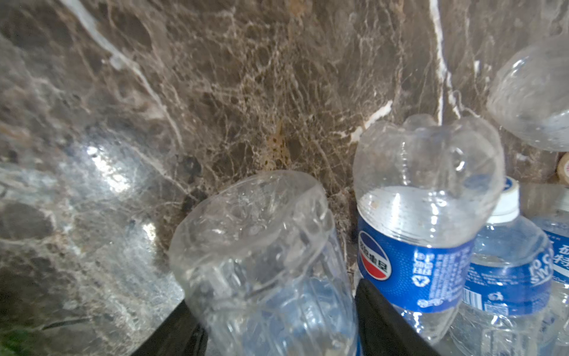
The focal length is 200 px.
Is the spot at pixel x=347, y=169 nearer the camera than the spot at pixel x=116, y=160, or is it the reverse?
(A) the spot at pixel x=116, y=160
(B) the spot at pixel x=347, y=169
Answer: (A) the spot at pixel x=116, y=160
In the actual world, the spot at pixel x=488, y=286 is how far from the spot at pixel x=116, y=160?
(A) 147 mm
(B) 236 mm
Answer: (B) 236 mm
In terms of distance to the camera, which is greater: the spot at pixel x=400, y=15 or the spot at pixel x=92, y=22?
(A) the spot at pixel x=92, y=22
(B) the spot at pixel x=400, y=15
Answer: (B) the spot at pixel x=400, y=15
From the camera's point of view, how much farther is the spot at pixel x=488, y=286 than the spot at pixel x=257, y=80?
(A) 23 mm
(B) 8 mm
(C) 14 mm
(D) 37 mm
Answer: (D) 37 mm
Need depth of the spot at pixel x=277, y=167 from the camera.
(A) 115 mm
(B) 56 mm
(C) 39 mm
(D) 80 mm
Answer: (A) 115 mm
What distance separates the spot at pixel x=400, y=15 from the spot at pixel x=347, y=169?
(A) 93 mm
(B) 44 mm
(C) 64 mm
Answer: (A) 93 mm
